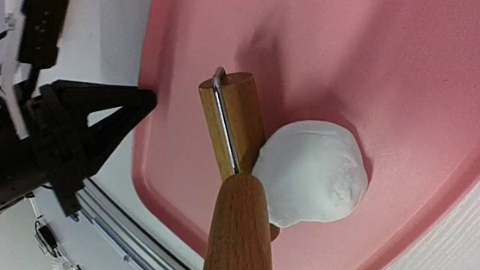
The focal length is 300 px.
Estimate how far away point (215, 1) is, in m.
0.16
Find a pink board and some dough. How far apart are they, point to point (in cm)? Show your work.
Pink board: pixel (394, 50), depth: about 12.1 cm
Dough: pixel (310, 170), depth: about 15.0 cm
Offset in the image plane: about 6.8 cm
Depth offset = 15.0 - 12.1 = 2.9 cm
Total distance = sqrt(offset in the image plane^2 + depth offset^2) = sqrt(6.8^2 + 2.9^2) = 7.4 cm
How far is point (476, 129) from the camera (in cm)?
11.0
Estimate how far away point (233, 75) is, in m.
0.15
